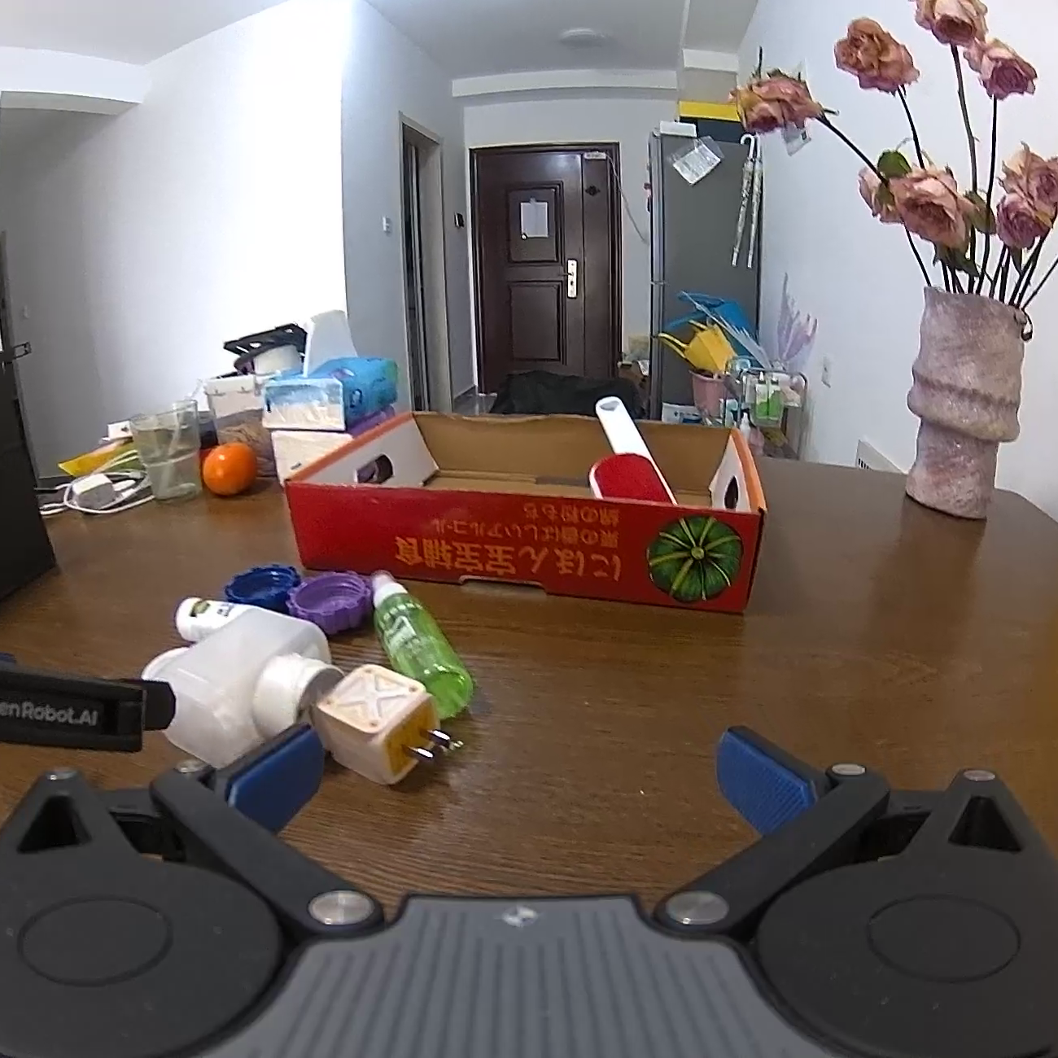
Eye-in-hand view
Work out whether the red lint brush located at (630, 472) or the beige plug adapter located at (378, 720) is the more distant one.
Answer: the red lint brush
Work out whether the vase located at (964, 399) or the red cardboard box located at (520, 553) is the more distant one.
Answer: the vase
Work out whether the frosted white container located at (235, 692) or the green spray bottle located at (418, 643) is the more distant one.
Answer: the green spray bottle
Set the gripper width for the beige plug adapter located at (378, 720): how wide is it? Give it in cm.
Answer: 4.6 centimetres
